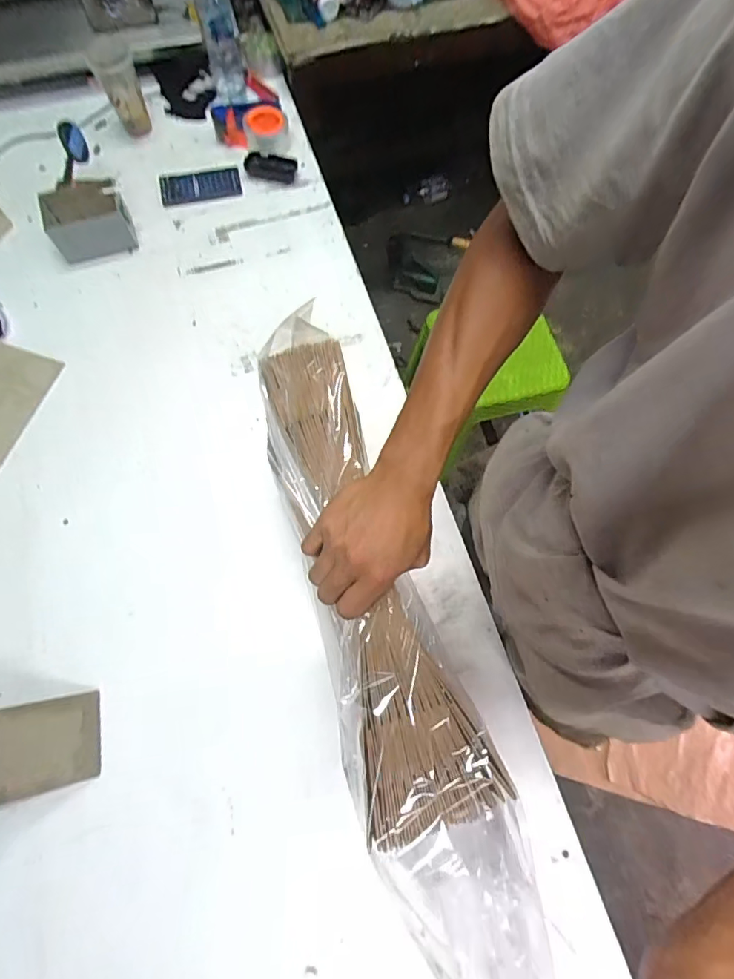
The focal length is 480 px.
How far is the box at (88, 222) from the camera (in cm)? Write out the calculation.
Opposite edges: (43, 229), (128, 211)
Real size ≈ 16.4 cm
Size in the image = √((128 − 43)² + (229 − 211)²) = 87 px
Depth = focal length × real size / size in the image = 480 × 16.4 / 87 = 90.5 cm
